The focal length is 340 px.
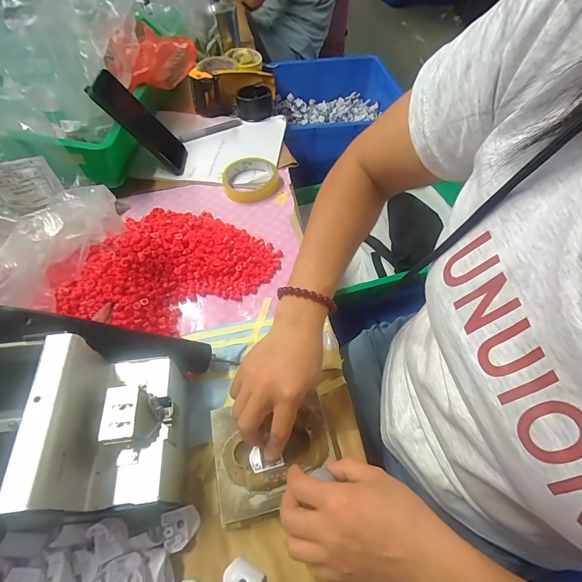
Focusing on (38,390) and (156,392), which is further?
(156,392)

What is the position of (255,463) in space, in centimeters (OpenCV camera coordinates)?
(-3.3, 16.4, 32.1)

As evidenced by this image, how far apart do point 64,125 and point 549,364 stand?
0.753 metres

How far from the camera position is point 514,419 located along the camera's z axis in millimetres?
185

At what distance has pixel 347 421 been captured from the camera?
371 millimetres

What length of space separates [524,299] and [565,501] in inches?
3.97

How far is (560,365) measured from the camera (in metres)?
0.159

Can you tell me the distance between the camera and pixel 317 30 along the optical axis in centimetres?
138.0

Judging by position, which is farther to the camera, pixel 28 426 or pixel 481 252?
pixel 28 426

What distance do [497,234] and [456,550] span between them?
20.8cm

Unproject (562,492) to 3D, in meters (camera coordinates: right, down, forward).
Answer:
(0.134, 0.099, 0.162)

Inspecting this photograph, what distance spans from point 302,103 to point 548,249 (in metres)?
1.354

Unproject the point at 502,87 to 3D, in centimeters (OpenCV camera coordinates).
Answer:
(12.6, -12.1, 20.2)

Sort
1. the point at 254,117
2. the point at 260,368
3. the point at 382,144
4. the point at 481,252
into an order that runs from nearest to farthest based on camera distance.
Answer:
the point at 481,252, the point at 260,368, the point at 382,144, the point at 254,117

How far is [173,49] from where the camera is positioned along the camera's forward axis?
0.612 metres

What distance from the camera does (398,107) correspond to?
1.071ft

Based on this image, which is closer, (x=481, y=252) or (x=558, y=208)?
(x=558, y=208)

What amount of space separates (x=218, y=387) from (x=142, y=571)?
0.171 meters

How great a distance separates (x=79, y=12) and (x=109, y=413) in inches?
27.16

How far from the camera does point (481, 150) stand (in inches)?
8.53

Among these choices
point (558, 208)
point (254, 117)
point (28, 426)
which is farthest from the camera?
point (254, 117)

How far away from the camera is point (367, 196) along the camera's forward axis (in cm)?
34.5

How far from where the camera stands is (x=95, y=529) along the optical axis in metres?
0.284
